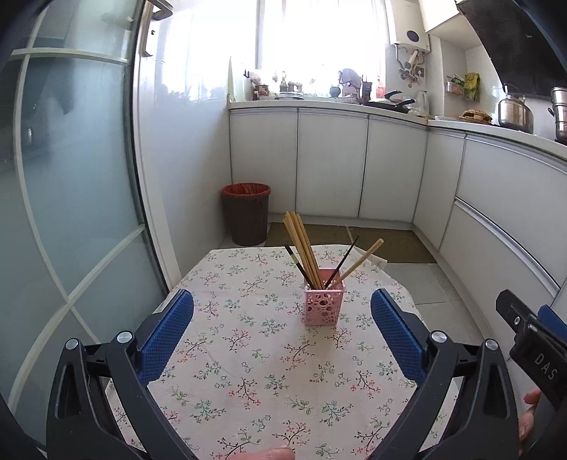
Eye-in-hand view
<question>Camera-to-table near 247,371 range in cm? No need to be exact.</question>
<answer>32</answer>
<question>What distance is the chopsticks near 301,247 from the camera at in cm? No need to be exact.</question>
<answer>43</answer>
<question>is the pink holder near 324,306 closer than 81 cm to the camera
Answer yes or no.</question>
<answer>Yes.</answer>
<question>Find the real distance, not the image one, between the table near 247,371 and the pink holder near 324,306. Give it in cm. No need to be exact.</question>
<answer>19</answer>
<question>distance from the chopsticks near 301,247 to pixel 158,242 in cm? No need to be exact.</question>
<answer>34</answer>
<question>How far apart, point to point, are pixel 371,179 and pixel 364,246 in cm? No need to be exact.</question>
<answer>40</answer>
